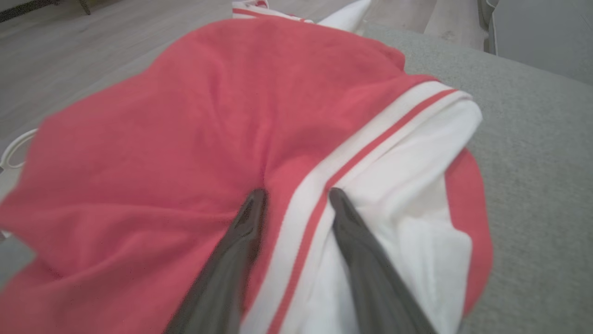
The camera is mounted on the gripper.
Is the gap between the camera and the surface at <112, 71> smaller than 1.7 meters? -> Yes.
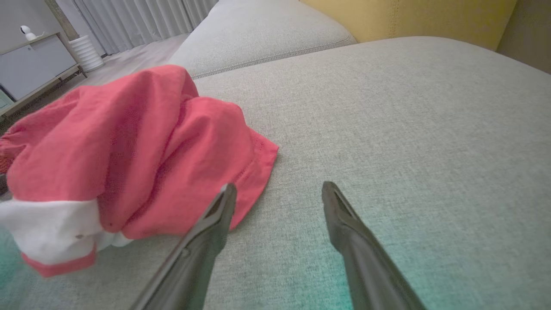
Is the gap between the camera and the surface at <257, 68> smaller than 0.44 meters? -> Yes.
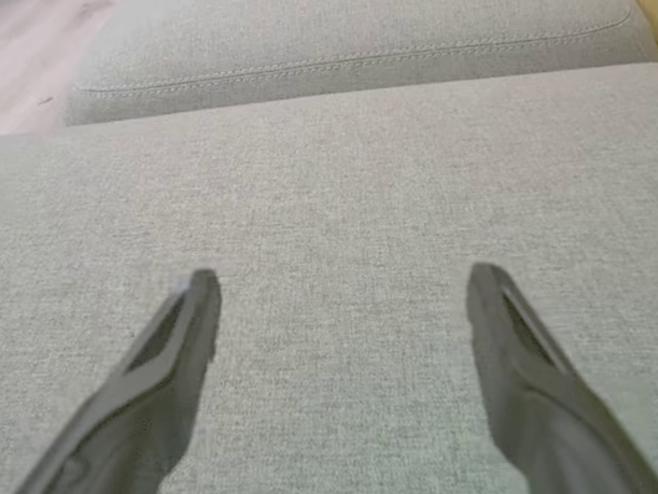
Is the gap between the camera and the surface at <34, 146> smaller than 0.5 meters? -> Yes.
